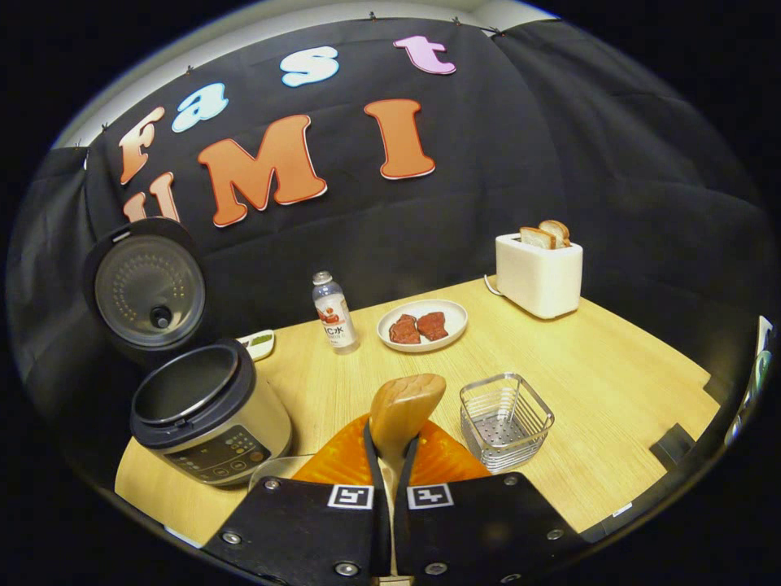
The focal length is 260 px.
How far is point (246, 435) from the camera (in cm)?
22.8
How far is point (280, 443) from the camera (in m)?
0.273
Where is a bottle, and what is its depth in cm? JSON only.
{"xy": [329, 298], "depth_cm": 51.0}
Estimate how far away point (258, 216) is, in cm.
64.9
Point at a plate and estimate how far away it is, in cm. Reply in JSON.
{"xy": [415, 308], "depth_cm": 66.2}
